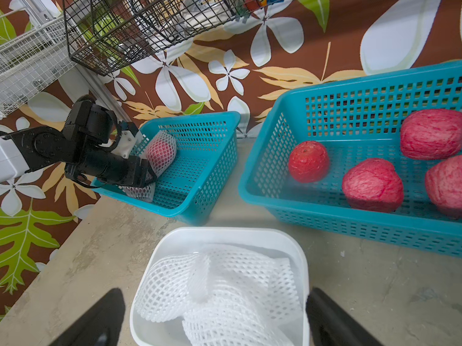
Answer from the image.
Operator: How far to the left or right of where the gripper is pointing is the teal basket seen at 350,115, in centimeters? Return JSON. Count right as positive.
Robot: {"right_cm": 24.9}
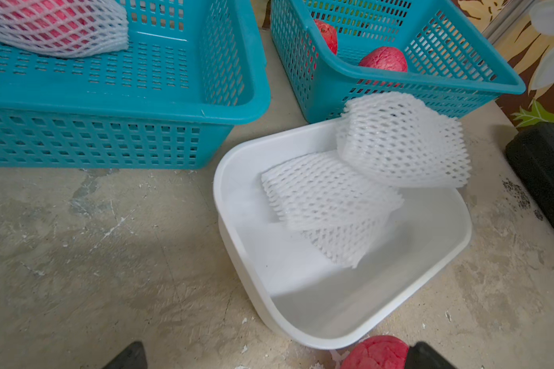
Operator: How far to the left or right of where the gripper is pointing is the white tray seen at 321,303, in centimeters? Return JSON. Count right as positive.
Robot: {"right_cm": 4.0}
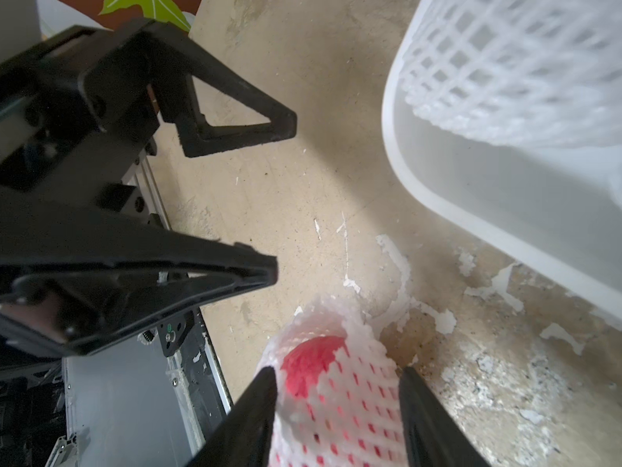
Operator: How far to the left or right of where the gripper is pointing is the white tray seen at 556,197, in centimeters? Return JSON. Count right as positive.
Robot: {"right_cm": 10.8}
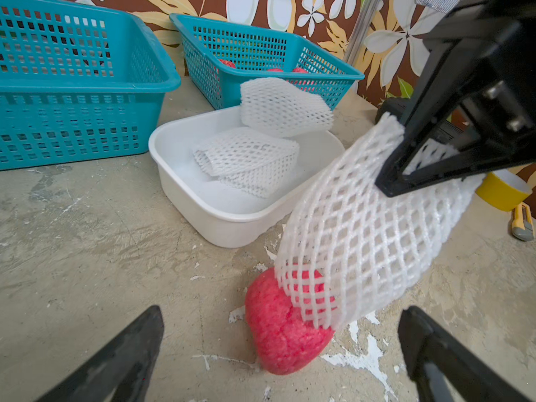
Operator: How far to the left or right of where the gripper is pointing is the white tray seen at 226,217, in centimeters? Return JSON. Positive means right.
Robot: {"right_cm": -4.9}
